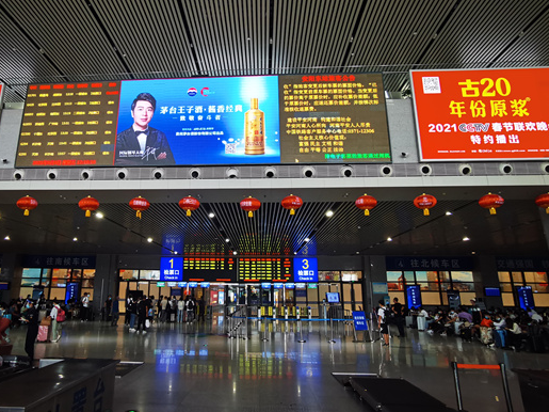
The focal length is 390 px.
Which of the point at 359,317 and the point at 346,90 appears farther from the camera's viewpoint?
the point at 359,317

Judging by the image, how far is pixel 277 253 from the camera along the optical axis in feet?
77.9

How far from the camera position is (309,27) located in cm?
848

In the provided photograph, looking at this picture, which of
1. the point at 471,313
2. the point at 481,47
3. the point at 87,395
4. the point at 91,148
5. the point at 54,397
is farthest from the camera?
the point at 471,313

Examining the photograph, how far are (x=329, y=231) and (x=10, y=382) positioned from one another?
1424 centimetres

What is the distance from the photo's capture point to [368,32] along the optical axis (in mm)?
8798

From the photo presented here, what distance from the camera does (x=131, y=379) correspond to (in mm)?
7080

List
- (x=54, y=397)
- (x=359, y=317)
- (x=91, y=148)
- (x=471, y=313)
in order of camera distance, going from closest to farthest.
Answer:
(x=54, y=397) → (x=91, y=148) → (x=359, y=317) → (x=471, y=313)

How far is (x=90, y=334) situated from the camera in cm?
1472

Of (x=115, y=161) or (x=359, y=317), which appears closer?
(x=115, y=161)

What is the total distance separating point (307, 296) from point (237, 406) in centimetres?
2109

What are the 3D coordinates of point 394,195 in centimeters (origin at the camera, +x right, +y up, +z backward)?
(260, 26, -908)

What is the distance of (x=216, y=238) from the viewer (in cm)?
1797

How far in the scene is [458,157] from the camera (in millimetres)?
8439

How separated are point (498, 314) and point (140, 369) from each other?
13.1m

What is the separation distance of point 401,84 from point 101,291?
72.5 feet

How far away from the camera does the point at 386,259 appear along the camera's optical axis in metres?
26.8

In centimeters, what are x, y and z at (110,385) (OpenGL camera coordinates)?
(-206, -223, -483)

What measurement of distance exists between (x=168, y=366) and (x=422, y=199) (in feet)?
20.6

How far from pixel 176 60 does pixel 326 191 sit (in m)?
4.94

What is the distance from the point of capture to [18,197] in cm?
834

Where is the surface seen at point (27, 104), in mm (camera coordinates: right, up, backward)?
(-5546, 2281, -7980)

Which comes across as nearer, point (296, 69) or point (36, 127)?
point (36, 127)
